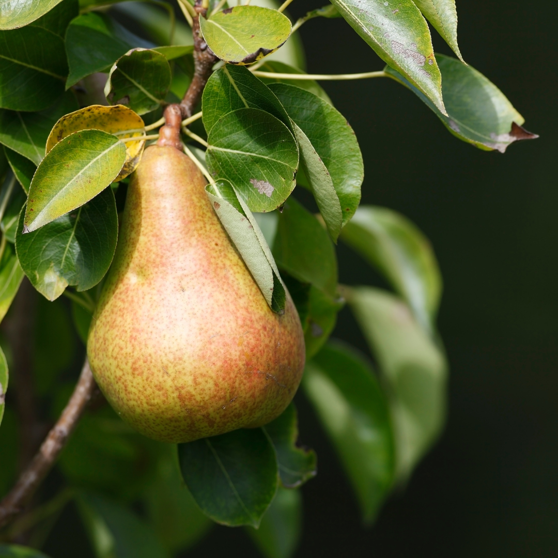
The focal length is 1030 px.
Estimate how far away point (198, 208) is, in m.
0.332
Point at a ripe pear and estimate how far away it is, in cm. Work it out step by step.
Position in the image: (187, 318)
Edge pixels: (145, 150), (218, 433)
Span in pixels = sqrt((218 - 145)**2 + (433 - 150)**2) = 292 px
Actual span ~ 9.1 cm
Distance = focal length * actual span / span in pixels = 1030 * 9.1 / 292 = 32.1 cm
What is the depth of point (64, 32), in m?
0.348
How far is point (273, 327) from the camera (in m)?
0.321
